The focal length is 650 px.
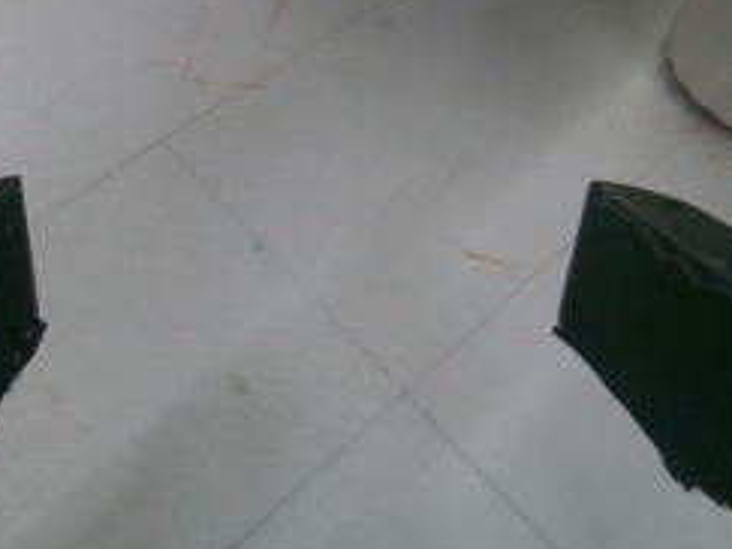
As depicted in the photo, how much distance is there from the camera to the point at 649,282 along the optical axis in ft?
0.289

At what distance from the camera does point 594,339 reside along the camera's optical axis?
9.8cm

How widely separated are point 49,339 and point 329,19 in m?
0.125

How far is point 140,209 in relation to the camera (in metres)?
0.158

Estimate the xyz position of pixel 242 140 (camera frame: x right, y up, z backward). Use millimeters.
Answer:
(-34, 36, -173)

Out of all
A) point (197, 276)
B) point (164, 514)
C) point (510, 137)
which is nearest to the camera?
point (164, 514)

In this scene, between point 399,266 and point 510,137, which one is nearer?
point 399,266

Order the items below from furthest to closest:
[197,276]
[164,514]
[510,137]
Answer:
[510,137]
[197,276]
[164,514]

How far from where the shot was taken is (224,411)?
0.139 metres

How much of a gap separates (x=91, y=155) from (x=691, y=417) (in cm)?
14.4

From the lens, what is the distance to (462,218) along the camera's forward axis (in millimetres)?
173

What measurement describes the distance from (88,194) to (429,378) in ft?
0.312

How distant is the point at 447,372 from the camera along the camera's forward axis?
6.01 inches

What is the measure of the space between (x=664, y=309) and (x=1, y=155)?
15.4 cm

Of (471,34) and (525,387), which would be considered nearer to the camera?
(525,387)

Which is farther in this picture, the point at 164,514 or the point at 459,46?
the point at 459,46

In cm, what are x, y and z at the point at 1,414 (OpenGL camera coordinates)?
(-7.8, -3.0, -12.9)

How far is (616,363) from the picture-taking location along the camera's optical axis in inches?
3.72

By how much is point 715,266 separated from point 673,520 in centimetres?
8.7

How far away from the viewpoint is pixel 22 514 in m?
0.122

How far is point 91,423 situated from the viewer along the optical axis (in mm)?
132

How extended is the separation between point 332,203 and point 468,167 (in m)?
0.039

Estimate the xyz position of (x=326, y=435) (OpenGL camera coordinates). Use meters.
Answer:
(-0.009, -0.035, -0.141)
